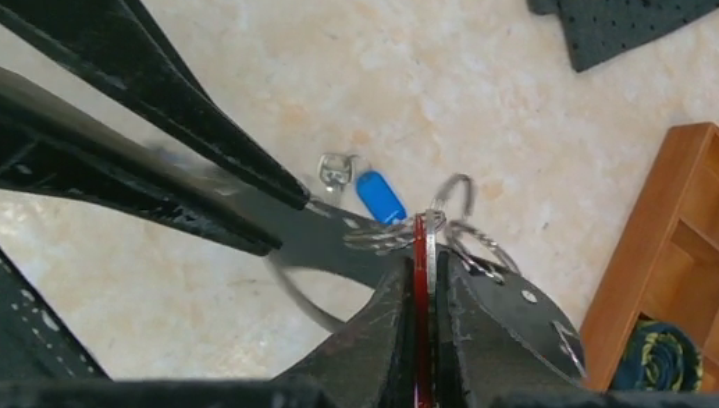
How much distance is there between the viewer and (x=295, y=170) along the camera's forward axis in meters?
0.408

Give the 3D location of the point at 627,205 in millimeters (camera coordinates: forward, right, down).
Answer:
(499, 234, 2)

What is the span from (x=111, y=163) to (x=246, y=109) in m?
0.300

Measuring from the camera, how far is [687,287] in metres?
0.510

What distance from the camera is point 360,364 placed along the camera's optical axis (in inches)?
3.21

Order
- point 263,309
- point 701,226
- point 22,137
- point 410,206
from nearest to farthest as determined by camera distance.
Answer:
point 22,137, point 263,309, point 410,206, point 701,226

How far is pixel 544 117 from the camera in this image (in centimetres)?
47.0

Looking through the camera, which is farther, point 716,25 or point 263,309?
point 716,25

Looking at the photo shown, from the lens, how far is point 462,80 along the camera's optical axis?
0.446 m

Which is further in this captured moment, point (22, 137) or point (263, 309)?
point (263, 309)

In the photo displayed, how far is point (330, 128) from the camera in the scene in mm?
415

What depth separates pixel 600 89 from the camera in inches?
19.17

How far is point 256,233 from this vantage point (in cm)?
12.7

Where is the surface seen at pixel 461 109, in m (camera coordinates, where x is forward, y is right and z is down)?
(0.446, 0.077, -0.071)

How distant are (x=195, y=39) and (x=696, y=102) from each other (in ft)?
1.442

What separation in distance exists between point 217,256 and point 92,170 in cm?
29.9

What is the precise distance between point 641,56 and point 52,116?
51.5 cm
